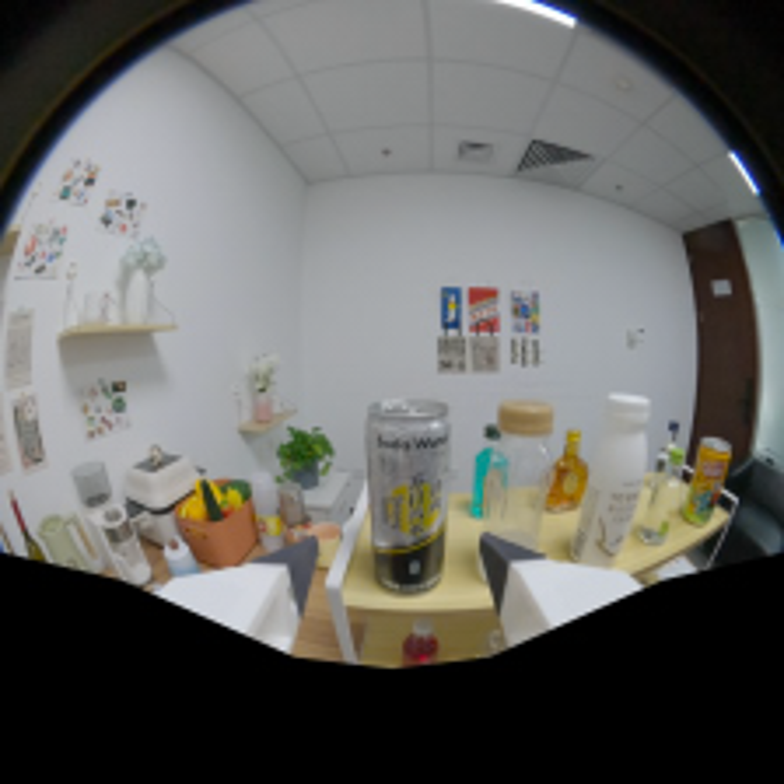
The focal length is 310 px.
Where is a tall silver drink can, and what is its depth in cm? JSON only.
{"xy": [407, 495], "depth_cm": 17.8}
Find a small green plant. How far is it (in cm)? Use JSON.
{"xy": [306, 456], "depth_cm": 137.3}
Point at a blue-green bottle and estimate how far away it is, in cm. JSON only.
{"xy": [491, 474], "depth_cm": 19.8}
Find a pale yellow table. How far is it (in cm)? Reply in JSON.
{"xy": [460, 603], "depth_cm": 18.2}
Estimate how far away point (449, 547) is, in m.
0.260
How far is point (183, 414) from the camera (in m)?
0.912
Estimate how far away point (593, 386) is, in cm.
187.4
